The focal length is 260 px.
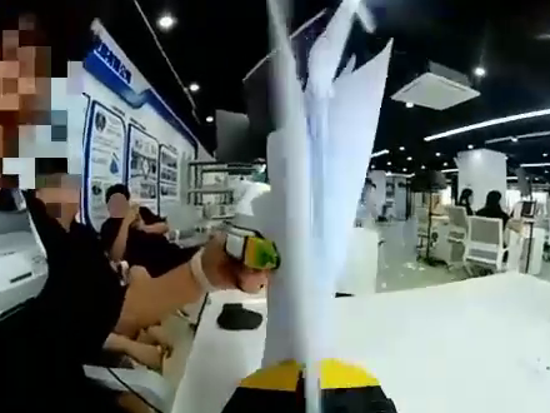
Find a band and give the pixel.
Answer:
(241,253)

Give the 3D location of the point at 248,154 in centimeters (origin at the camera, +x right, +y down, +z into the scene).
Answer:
(-18.1, -34.5, 173.2)

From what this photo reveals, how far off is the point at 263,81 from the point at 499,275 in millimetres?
1245

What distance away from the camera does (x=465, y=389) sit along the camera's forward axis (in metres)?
0.238

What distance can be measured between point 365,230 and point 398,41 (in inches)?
84.20

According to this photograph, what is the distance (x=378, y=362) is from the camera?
1.183 ft

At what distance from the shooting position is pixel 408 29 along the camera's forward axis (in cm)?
201.0

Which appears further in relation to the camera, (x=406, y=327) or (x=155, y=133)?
(x=155, y=133)

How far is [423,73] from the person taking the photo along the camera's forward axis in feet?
8.064

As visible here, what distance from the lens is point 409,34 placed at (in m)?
2.085

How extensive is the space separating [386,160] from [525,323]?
5.190 metres

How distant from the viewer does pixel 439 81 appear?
8.133 ft

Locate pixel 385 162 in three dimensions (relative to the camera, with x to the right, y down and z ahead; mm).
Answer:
(2254, -972, 5106)

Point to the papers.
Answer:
(319, 188)

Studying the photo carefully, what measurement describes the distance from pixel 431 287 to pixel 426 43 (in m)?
2.772

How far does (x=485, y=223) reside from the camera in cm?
224.2

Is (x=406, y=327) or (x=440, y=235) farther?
(x=440, y=235)

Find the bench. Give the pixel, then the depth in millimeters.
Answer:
(494, 363), 274 millimeters

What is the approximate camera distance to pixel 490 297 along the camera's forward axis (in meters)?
0.560

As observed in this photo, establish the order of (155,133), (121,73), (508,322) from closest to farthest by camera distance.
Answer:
(508,322) → (121,73) → (155,133)
